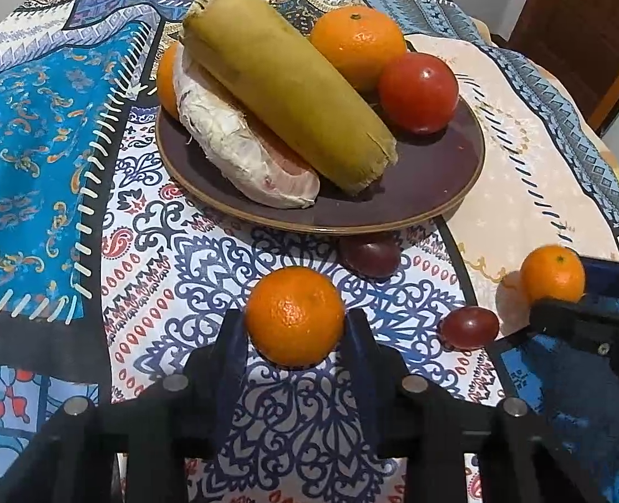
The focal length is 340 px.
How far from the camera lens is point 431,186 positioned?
162 mm

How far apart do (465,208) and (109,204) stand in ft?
0.61

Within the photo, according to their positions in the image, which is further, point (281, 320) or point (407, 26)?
point (407, 26)

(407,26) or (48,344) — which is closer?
(48,344)

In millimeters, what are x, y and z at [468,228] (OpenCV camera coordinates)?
(86, -11, 171)

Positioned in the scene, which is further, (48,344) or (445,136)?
(445,136)

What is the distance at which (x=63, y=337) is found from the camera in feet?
0.40

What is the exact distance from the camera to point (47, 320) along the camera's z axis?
0.12 meters

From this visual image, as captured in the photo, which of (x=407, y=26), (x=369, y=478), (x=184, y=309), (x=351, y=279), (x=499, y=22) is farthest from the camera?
(x=499, y=22)

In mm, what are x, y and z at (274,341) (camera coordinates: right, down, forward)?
(-11, 30, 111)

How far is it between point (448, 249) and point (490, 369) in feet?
0.21

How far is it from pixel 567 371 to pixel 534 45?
2.18m

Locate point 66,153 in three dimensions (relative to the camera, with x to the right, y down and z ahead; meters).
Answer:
(-0.147, -0.058, 0.162)

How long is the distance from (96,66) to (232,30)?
0.19 meters

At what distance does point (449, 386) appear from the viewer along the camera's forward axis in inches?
5.07

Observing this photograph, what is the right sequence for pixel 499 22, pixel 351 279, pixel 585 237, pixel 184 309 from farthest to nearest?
1. pixel 499 22
2. pixel 585 237
3. pixel 351 279
4. pixel 184 309

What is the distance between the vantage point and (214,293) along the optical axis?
0.14 m

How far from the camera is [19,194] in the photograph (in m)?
0.14

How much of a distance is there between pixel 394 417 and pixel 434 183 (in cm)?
12.5

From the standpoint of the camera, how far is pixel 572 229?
0.19 m

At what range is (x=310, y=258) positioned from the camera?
0.509ft

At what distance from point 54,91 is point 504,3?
2338 mm

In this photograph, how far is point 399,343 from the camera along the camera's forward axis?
13.9 centimetres
